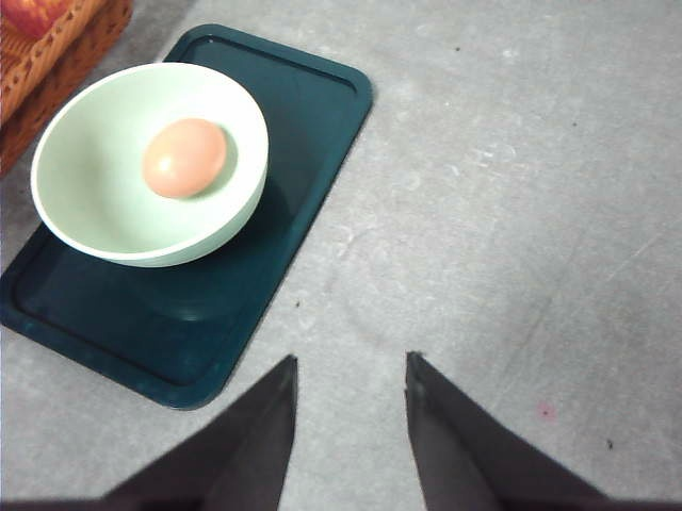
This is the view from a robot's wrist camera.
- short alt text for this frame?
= Egg in a pale green bowl
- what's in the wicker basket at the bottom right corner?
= The wicker basket is at the top left, not the bottom right, and something red is in it.
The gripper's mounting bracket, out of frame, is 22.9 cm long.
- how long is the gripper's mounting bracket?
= The mounting bracket is 22.9 cm long.
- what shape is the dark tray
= Rectangular with rounded corners
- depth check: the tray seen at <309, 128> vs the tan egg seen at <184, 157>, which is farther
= tray
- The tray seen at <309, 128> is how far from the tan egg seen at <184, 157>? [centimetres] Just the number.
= 9.5
